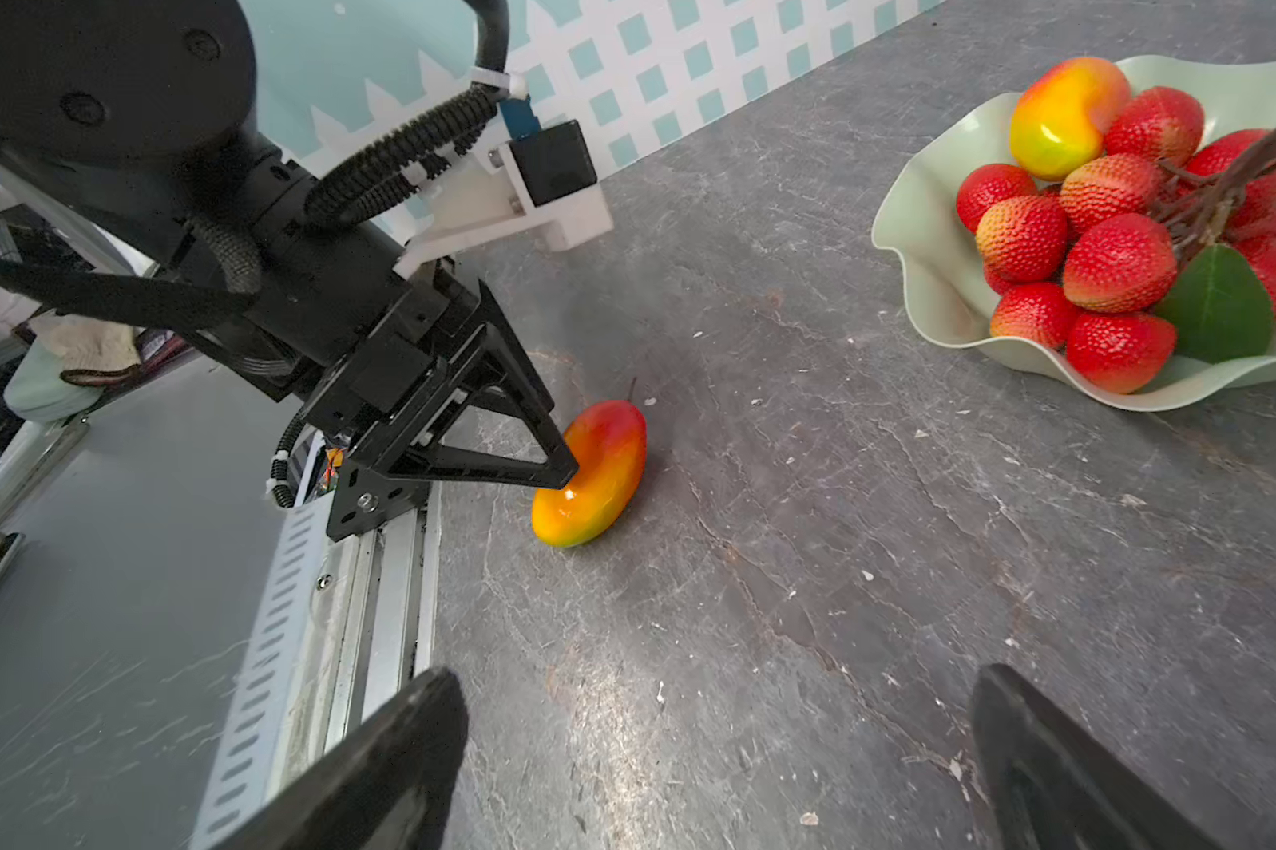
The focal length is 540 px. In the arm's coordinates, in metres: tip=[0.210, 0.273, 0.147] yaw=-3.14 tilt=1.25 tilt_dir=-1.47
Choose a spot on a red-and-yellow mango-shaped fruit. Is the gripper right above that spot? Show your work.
Red-and-yellow mango-shaped fruit: at (1073, 103)
Where the gripper would land: (824, 826)
Error right in the image ≈ 0.174 m
Error up in the image ≈ 0.252 m
Image right, in the arm's axes = (cos(yaw), sin(yaw)) = (cos(-3.14), sin(-3.14)) = (-1.000, -0.002)
Image up, in the arm's axes = (-sin(yaw), cos(yaw)) = (0.002, -1.000)
Move = error right × image right + error up × image up = 0.174 × (-1.000, -0.002) + 0.252 × (0.002, -1.000) = (-0.173, -0.252) m
New position = tip + move = (0.210, 0.273) + (-0.173, -0.252) = (0.037, 0.021) m
Distance to move = √((-0.173)² + (-0.252)²) = 0.306 m
Lined up (within 0.02 m)? 0.306 ≥ 0.02, so no
